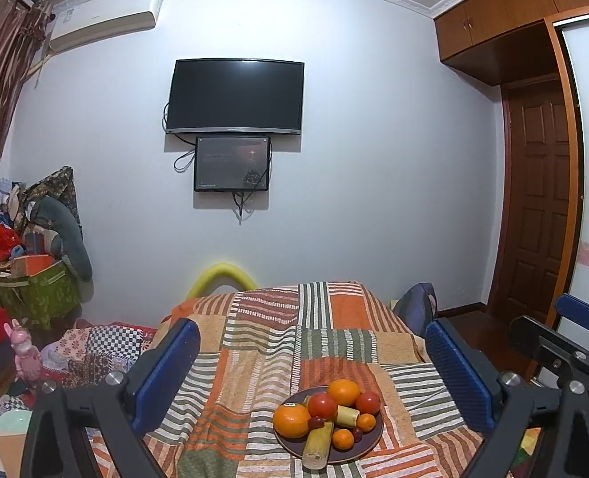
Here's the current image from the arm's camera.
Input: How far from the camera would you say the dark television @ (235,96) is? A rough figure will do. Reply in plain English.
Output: 1.3 m.
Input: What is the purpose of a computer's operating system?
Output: An operating system manages a computer's hardware and allows other programs to run.
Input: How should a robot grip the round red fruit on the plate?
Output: Gently, to avoid bruising it.
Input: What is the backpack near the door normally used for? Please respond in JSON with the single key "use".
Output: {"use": "carrying personal belongings on the back"}
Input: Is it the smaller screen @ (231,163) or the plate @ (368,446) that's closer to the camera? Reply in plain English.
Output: the plate
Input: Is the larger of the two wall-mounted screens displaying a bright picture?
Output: No, the larger screen is dark.
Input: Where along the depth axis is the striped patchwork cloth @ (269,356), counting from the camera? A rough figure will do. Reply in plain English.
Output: Looks like 0.6 m.
